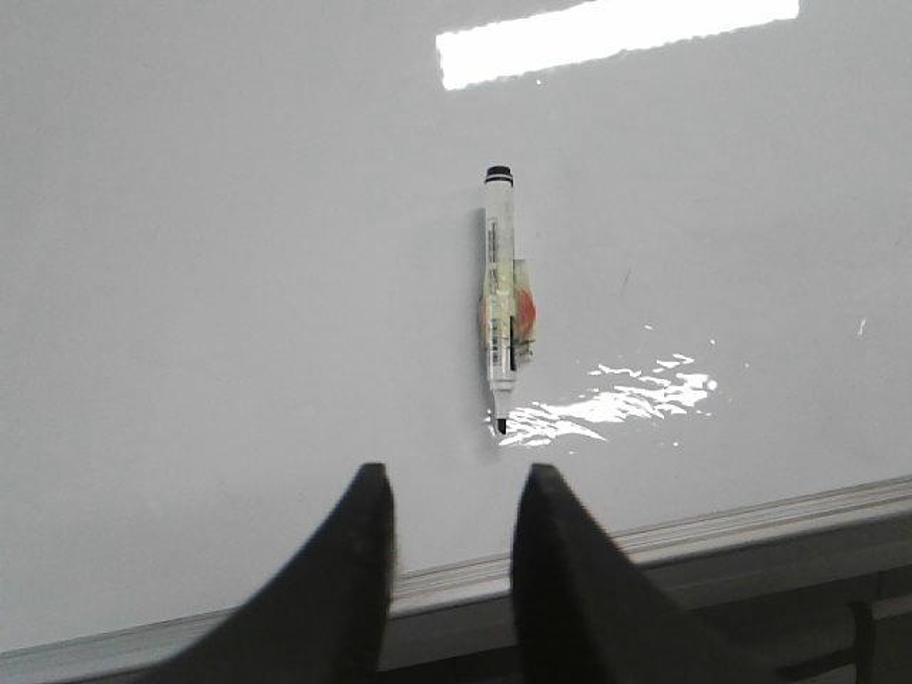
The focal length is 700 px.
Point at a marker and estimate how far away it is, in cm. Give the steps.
Pixel: (499, 285)
Endpoints: (499, 166), (499, 432)
Span in pixels = 432 - 166 = 266 px
True span: about 13.8 cm
Distance from the camera = focal length * true span / span in pixels = 700 * 13.8 / 266 = 36.3 cm
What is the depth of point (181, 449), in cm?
36.1
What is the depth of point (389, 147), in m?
0.397
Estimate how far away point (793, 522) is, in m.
0.358
